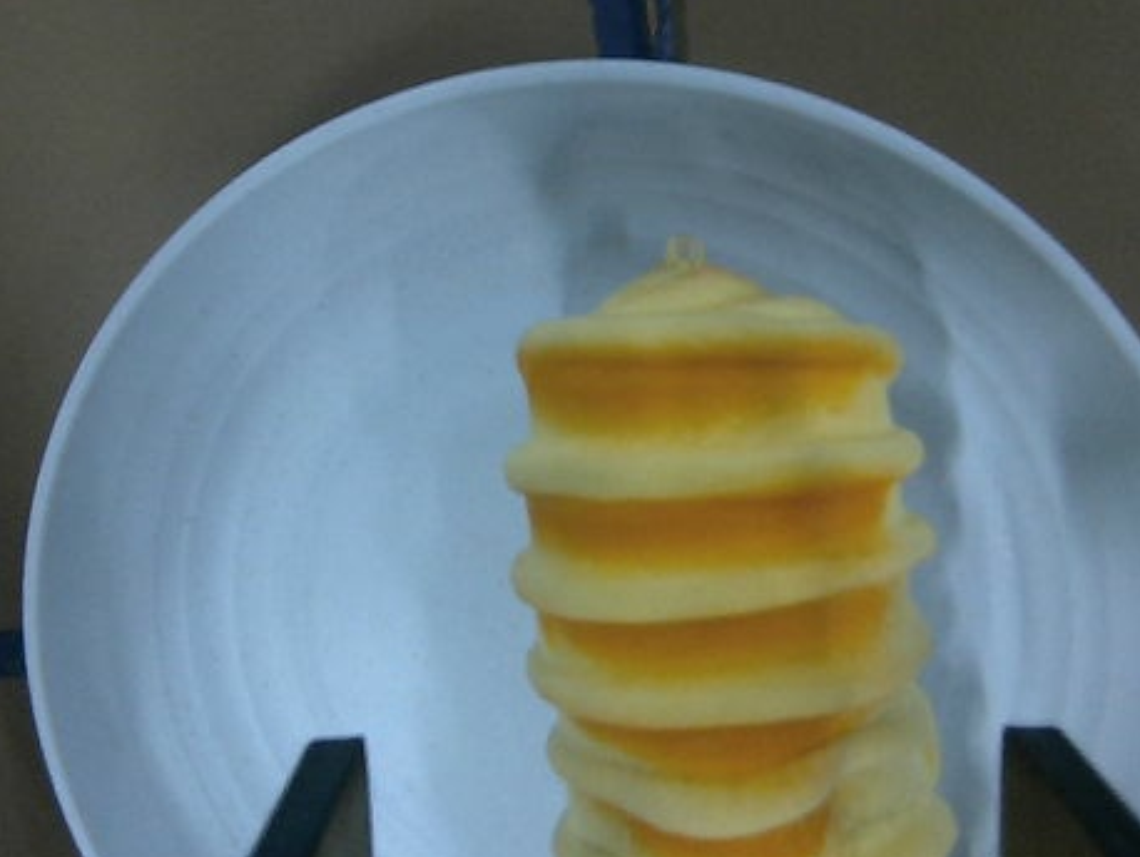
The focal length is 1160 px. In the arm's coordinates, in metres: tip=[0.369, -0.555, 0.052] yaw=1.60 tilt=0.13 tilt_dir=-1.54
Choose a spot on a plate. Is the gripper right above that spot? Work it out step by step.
Plate: pixel (280, 529)
Spot straight below the gripper: (680, 751)
Offset right in the image: about -0.078 m
Offset up in the image: about 0.019 m
Image right, in the arm's axes = (cos(yaw), sin(yaw)) = (cos(1.60), sin(1.60)) = (-0.029, 1.000)
Image up, in the arm's axes = (-sin(yaw), cos(yaw)) = (-1.000, -0.029)
Move = offset right * image right + offset up * image up = -0.078 * (-0.029, 1.000) + 0.019 * (-1.000, -0.029) = (-0.017, -0.079) m
Goal = tip + move = (0.369, -0.555) + (-0.017, -0.079) = (0.352, -0.634) m
Distance to move = sqrt((-0.017)^2 + (-0.079)^2) = 0.081 m
Lined up (within 0.02 m)? 0.081 >= 0.02, so no
